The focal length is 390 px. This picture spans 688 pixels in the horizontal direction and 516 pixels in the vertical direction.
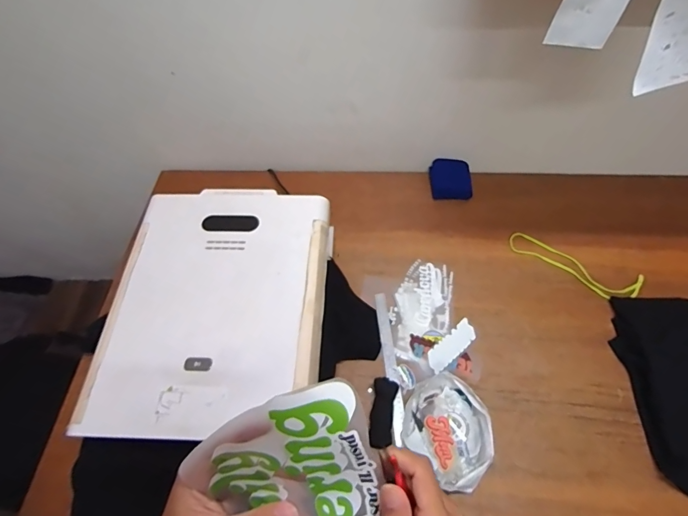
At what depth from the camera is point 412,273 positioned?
97.3 cm

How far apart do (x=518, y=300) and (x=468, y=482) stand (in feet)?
1.371

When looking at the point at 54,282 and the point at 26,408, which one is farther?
the point at 54,282

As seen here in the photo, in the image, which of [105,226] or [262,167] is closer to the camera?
[262,167]

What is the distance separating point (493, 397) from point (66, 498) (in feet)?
2.712

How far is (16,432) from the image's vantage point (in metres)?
1.643

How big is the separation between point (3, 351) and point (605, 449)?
194.7 cm

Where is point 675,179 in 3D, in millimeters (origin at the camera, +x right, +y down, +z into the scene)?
(918, -217, 1074)

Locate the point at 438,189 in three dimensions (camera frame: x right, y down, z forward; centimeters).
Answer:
(26.3, -18.9, 108.7)

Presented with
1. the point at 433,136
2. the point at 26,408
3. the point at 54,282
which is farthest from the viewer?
the point at 54,282

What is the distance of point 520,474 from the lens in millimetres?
746

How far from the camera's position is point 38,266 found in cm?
176.6

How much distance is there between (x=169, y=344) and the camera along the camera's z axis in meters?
0.704

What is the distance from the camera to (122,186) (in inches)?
64.03

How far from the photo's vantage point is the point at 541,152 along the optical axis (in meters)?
1.069

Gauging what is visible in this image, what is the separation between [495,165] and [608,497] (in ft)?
2.660

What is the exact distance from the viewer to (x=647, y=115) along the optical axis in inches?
37.29

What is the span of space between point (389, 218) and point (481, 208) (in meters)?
0.251

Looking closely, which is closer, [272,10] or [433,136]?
[272,10]

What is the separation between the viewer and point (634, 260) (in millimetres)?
972

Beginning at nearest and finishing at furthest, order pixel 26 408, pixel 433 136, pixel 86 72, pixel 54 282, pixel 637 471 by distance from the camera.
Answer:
1. pixel 637 471
2. pixel 433 136
3. pixel 86 72
4. pixel 26 408
5. pixel 54 282

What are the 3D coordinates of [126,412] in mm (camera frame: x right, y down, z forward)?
(-360, 255, 654)

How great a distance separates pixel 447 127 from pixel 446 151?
7.0 centimetres
